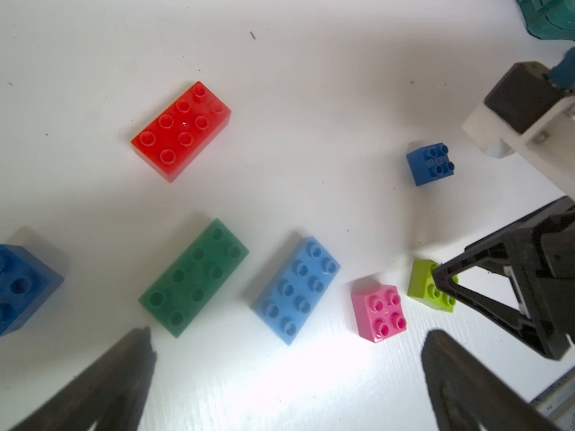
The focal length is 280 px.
**The gripper tips — how far from the pink brick at (x=377, y=304)?
Options: 7 cm | 14 cm | 3 cm | 2 cm**
14 cm

**The green brick at (x=183, y=290) is on the left or the right of the end effector?
Options: right | left**
left

**Estimate how much forward motion is left before the fingertips come level with the green brick at (x=183, y=290).
Options: 6 cm | 3 cm | 13 cm**
6 cm

